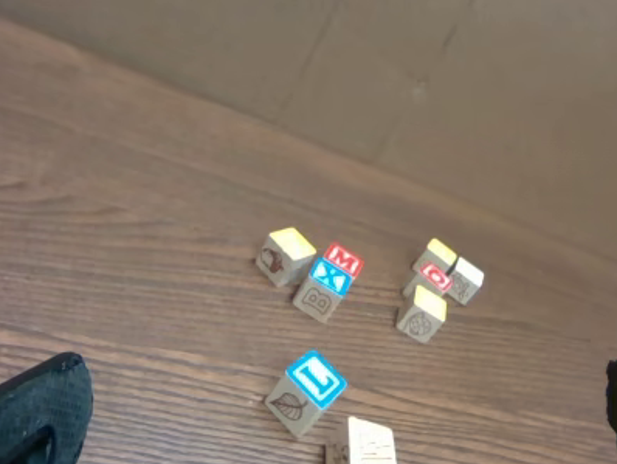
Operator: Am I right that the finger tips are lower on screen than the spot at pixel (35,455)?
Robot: no
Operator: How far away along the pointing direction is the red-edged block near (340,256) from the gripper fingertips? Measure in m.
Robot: 0.273 m
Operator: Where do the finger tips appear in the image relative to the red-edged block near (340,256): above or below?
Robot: below
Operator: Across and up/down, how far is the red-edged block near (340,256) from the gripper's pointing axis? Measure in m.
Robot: 0.003 m left, 0.144 m down
